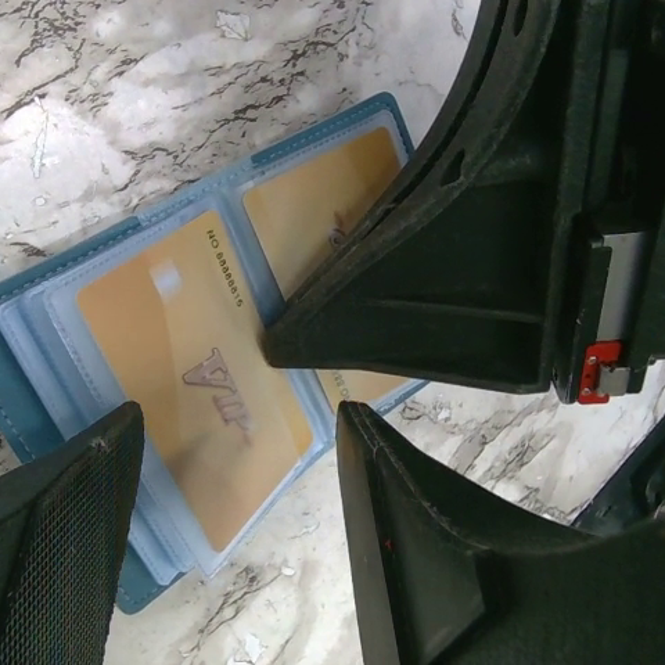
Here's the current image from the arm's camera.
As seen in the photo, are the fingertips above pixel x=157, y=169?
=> no
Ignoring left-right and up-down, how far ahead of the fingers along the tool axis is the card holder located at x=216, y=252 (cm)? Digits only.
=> 5.1
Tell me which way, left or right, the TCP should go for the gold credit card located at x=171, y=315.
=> left
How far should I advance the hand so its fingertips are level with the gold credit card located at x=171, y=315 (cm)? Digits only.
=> 3.1
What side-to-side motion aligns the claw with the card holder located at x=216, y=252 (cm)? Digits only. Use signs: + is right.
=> -0.7
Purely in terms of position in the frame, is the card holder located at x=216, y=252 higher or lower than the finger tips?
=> higher
